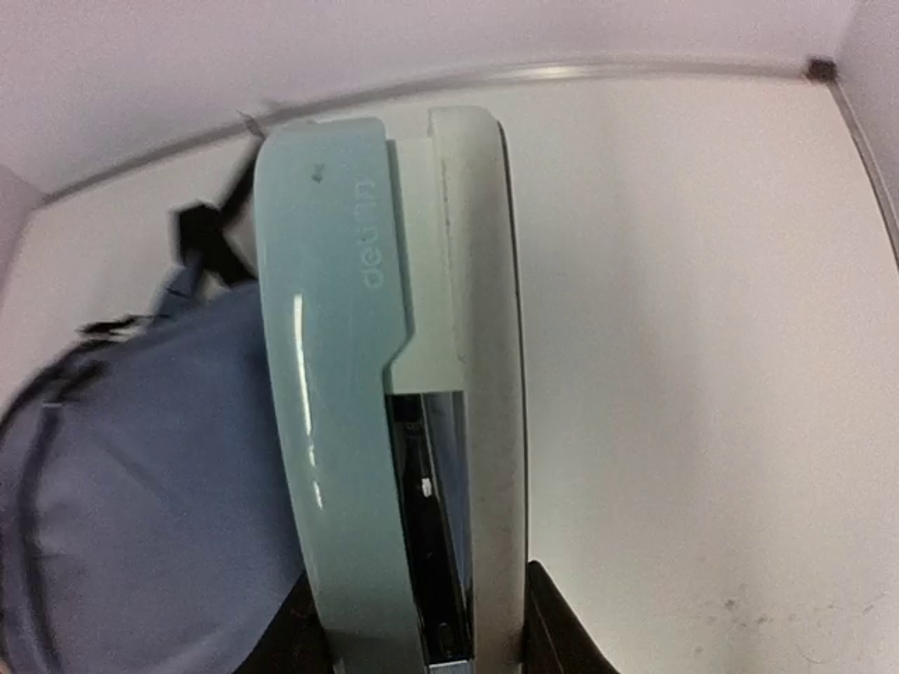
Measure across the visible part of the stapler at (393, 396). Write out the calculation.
True span ≈ 3.6 cm
Edges: (276, 406), (521, 386)
Span in pixels = √((521 − 276)² + (406 − 386)²) = 246 px
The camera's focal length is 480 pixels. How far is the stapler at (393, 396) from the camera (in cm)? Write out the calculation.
Depth = focal length × true span / span in pixels = 480 × 3.6 / 246 = 7.0 cm
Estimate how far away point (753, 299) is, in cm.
27.8
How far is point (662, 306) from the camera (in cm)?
29.6
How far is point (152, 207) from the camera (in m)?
0.50
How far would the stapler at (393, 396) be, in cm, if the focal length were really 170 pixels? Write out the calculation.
Depth = focal length × true span / span in pixels = 170 × 3.6 / 246 = 2.5 cm
